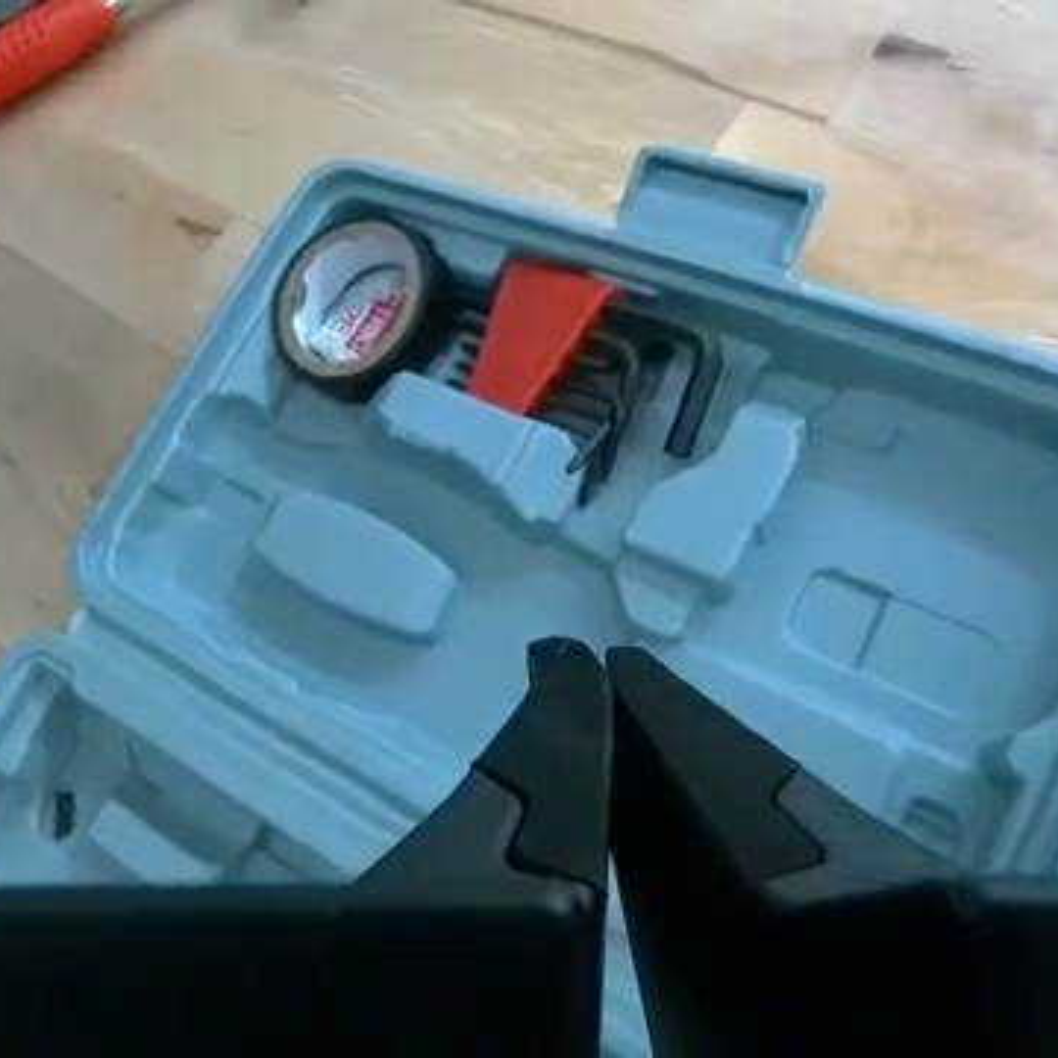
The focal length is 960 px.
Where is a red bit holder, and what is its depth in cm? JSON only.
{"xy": [553, 298], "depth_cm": 21.0}
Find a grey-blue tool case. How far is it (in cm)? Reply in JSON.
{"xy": [906, 548], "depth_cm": 18.4}
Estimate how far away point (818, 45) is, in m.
0.238
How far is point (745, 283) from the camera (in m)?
0.192
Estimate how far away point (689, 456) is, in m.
0.197
